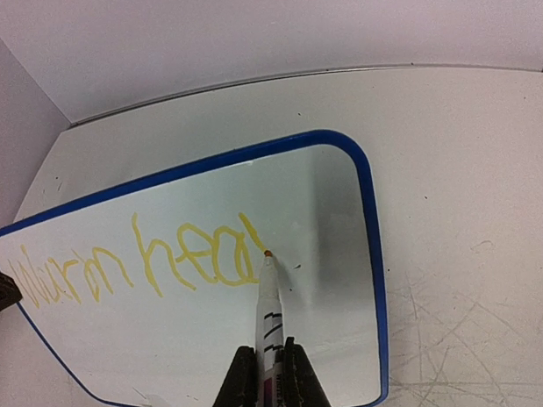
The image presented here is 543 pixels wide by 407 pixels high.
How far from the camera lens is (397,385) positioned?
0.214 metres

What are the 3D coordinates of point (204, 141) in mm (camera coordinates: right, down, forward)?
(-102, -95, 450)

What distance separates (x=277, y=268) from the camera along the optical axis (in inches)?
5.83

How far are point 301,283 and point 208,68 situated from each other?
0.509 meters

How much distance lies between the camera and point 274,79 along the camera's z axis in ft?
1.699

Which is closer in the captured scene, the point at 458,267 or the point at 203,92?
the point at 458,267

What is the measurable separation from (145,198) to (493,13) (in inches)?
21.82

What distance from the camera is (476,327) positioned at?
0.218m

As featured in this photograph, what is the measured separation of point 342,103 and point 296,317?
34.5 cm

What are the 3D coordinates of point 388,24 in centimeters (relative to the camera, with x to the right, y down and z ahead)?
(18.9, -28.9, 40.5)

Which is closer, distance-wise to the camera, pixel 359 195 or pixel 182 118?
pixel 359 195

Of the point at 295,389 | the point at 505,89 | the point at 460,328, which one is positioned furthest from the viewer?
the point at 505,89

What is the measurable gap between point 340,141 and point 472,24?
1.539 ft

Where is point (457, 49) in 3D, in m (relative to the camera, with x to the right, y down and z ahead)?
(0.322, -0.266, 0.408)

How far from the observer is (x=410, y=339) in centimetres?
23.3

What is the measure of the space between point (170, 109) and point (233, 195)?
1.541 feet

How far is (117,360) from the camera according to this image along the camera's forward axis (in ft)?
0.669

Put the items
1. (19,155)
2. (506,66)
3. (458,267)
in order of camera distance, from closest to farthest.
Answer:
(458,267)
(506,66)
(19,155)

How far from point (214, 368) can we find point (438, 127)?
1.231ft

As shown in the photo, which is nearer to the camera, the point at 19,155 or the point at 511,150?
the point at 511,150

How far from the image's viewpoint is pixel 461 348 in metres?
0.213

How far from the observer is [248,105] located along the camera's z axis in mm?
471

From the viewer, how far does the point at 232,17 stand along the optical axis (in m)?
0.438
